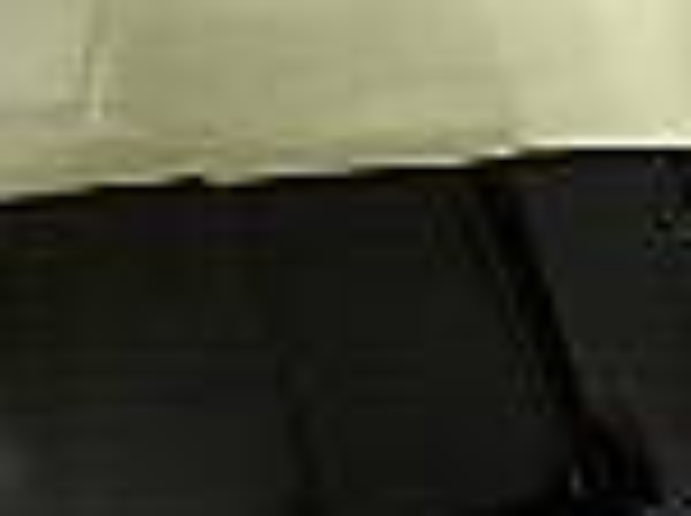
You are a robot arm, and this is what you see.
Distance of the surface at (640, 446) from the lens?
21.0 in

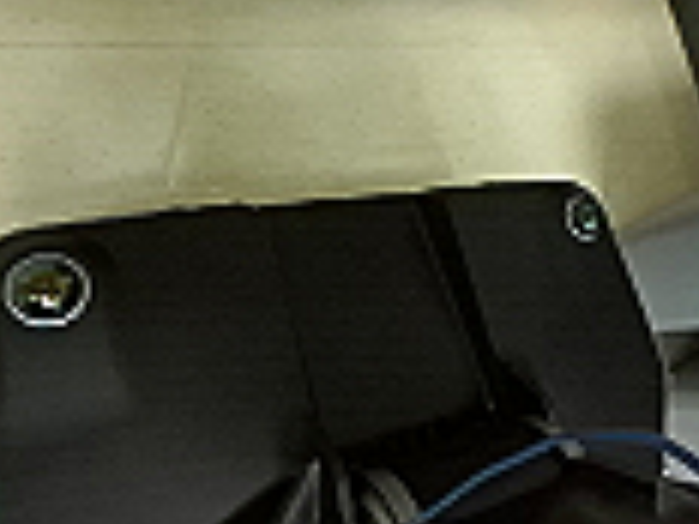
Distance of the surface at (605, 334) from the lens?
23.5 in

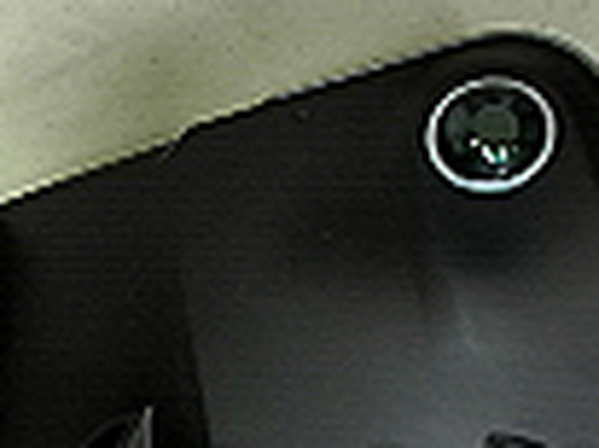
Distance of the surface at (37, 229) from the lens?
15.5 in

